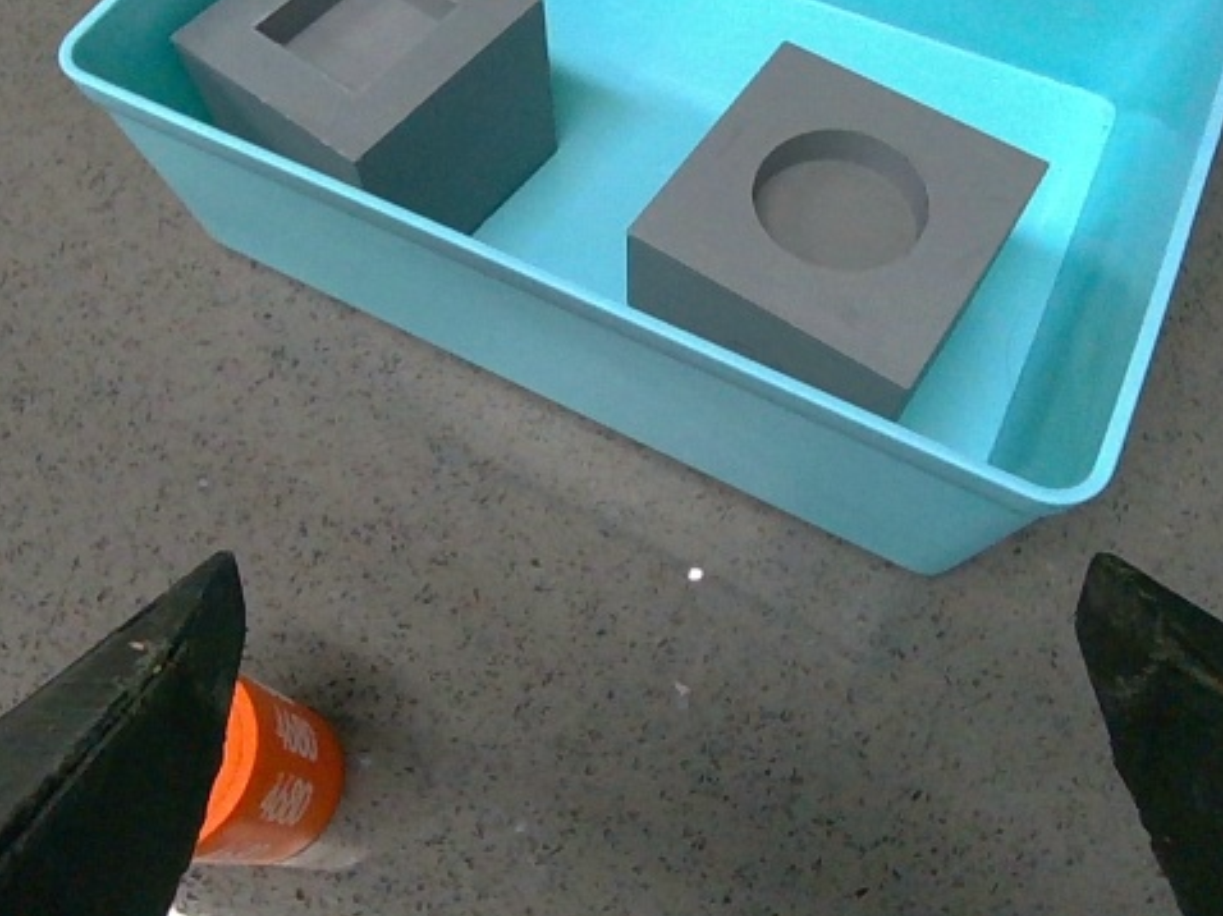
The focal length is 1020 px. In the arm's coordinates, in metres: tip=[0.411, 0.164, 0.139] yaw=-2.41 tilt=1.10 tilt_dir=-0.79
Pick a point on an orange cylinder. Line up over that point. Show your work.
Orange cylinder: at (275, 799)
Spot straight below the gripper: (641, 859)
Gap right in the image ~ -0.090 m
Gap up in the image ~ 0.006 m
Image right, in the arm's axes = (cos(yaw), sin(yaw)) = (cos(-2.41), sin(-2.41)) = (-0.744, -0.668)
Image up, in the arm's axes = (-sin(yaw), cos(yaw)) = (0.668, -0.744)
Move = gap right * image right + gap up * image up = -0.090 * (-0.744, -0.668) + 0.006 * (0.668, -0.744) = (0.071, 0.056) m
Target = tip + move = (0.411, 0.164) + (0.071, 0.056) = (0.482, 0.220) m
Length of the move = sqrt(0.071**2 + 0.056**2) = 0.090 m
Lined up before moving (within 0.02 m)? 0.090 >= 0.02, so no
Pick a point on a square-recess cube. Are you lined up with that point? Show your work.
Square-recess cube: at (377, 57)
Spot straight below the gripper: (641, 859)
Gap right in the image ~ -0.083 m
Gap up in the image ~ 0.238 m
Image right, in the arm's axes = (cos(yaw), sin(yaw)) = (cos(-2.41), sin(-2.41)) = (-0.744, -0.668)
Image up, in the arm's axes = (-sin(yaw), cos(yaw)) = (0.668, -0.744)
Move = gap right * image right + gap up * image up = -0.083 * (-0.744, -0.668) + 0.238 * (0.668, -0.744) = (0.221, -0.122) m
Target = tip + move = (0.411, 0.164) + (0.221, -0.122) = (0.632, 0.042) m
Length of the move = sqrt(0.221**2 + (-0.122)**2) = 0.252 m
Lined up (within 0.02 m)? 0.252 >= 0.02, so no
